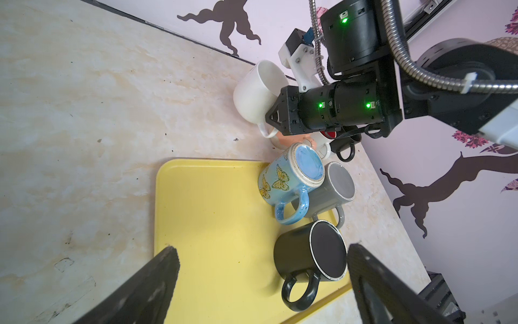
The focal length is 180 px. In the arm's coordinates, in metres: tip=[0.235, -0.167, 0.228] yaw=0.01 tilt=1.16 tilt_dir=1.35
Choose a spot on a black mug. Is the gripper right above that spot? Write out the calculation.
Black mug: at (310, 250)
Spot straight below the gripper: (184, 283)
Gap right in the image ~ 0.150 m
Gap up in the image ~ 0.036 m
Image right, in the arm's axes = (cos(yaw), sin(yaw)) = (cos(0.01), sin(0.01)) = (1.000, 0.010)
Image up, in the arm's axes = (-sin(yaw), cos(yaw)) = (-0.010, 1.000)
Move = gap right * image right + gap up * image up = 0.150 * (1.000, 0.010) + 0.036 * (-0.010, 1.000) = (0.150, 0.037) m
Goal = tip + move = (0.235, -0.167) + (0.150, 0.037) = (0.385, -0.130) m
Distance to move = sqrt(0.150**2 + 0.037**2) = 0.154 m
Lined up (within 0.02 m)? 0.154 >= 0.02, so no
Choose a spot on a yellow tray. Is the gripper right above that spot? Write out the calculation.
Yellow tray: at (214, 219)
Spot straight below the gripper: (184, 283)
Gap right in the image ~ 0.029 m
Gap up in the image ~ 0.085 m
Image right, in the arm's axes = (cos(yaw), sin(yaw)) = (cos(0.01), sin(0.01)) = (1.000, 0.010)
Image up, in the arm's axes = (-sin(yaw), cos(yaw)) = (-0.010, 1.000)
Move = gap right * image right + gap up * image up = 0.029 * (1.000, 0.010) + 0.085 * (-0.010, 1.000) = (0.028, 0.085) m
Goal = tip + move = (0.235, -0.167) + (0.028, 0.085) = (0.263, -0.082) m
Distance to move = sqrt(0.028**2 + 0.085**2) = 0.089 m
Lined up (within 0.02 m)? 0.089 >= 0.02, so no
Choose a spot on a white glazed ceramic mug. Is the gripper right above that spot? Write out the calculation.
White glazed ceramic mug: at (258, 90)
Spot straight below the gripper: (184, 283)
Gap right in the image ~ 0.039 m
Gap up in the image ~ 0.261 m
Image right, in the arm's axes = (cos(yaw), sin(yaw)) = (cos(0.01), sin(0.01)) = (1.000, 0.010)
Image up, in the arm's axes = (-sin(yaw), cos(yaw)) = (-0.010, 1.000)
Move = gap right * image right + gap up * image up = 0.039 * (1.000, 0.010) + 0.261 * (-0.010, 1.000) = (0.036, 0.261) m
Goal = tip + move = (0.235, -0.167) + (0.036, 0.261) = (0.271, 0.094) m
Distance to move = sqrt(0.036**2 + 0.261**2) = 0.263 m
Lined up (within 0.02 m)? 0.263 >= 0.02, so no
